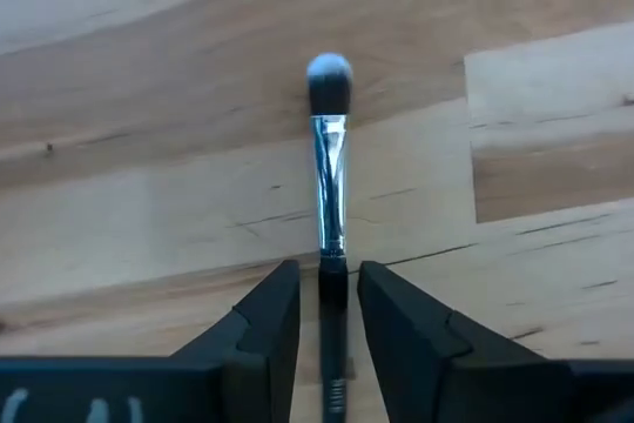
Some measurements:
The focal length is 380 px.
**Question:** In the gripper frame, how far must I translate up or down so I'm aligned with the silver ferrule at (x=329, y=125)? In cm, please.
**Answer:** Roughly 4.5 centimeters up.

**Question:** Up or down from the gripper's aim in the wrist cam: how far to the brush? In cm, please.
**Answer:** Should be 5.7 centimeters up.

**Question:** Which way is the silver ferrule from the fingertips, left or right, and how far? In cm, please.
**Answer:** Roughly 0.4 centimeters left for the silver ferrule.

